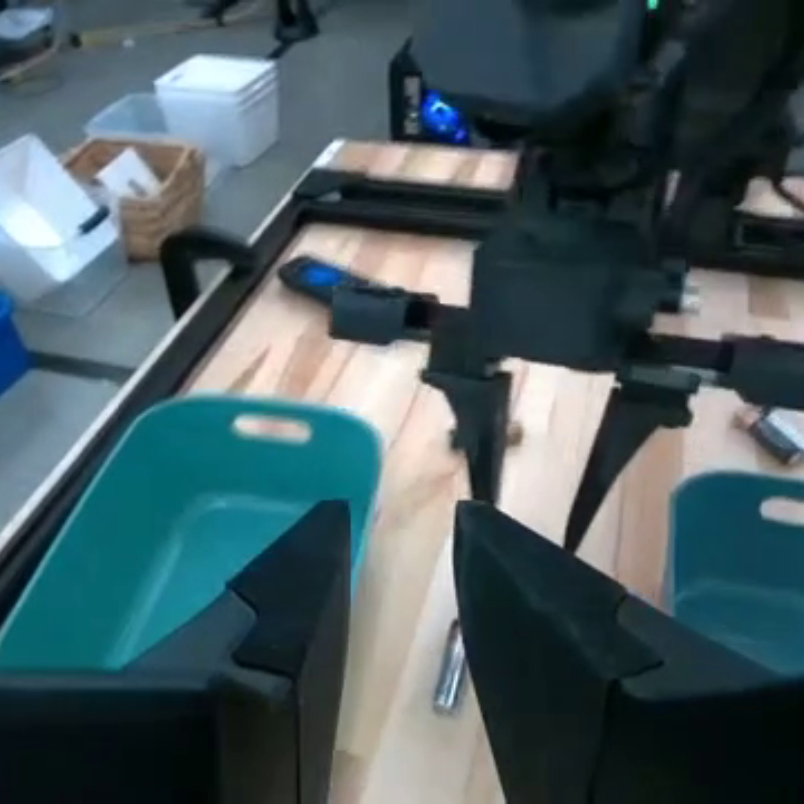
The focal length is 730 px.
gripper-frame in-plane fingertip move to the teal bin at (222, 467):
left: 3.3 in, down: 5.3 in
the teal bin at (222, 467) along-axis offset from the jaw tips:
12.5 in
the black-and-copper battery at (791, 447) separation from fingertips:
17.4 in
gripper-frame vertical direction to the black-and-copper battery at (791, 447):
down
